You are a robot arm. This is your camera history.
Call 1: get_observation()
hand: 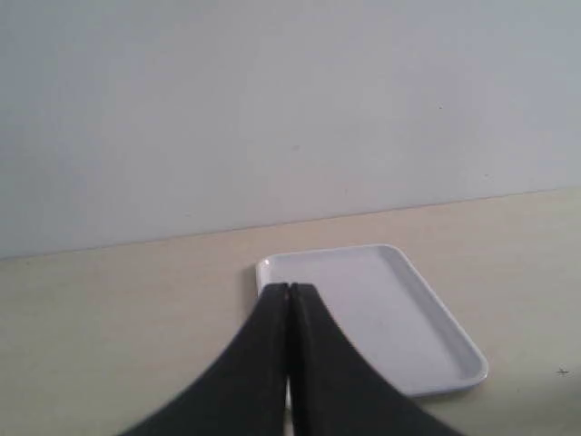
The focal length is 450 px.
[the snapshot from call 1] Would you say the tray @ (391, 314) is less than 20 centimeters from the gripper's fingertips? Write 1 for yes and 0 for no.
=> 0
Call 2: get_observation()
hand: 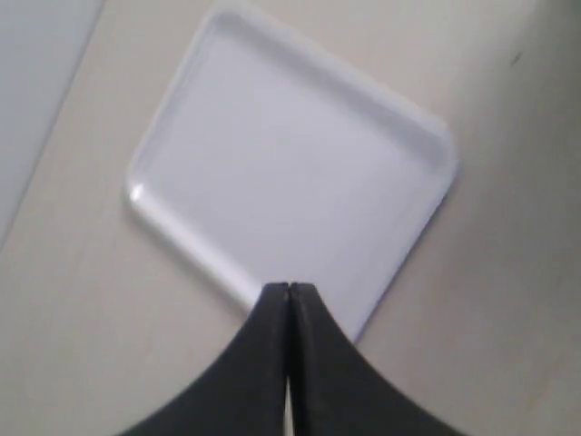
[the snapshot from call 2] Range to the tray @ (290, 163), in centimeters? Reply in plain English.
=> Roughly 39.0 centimeters from the viewpoint.
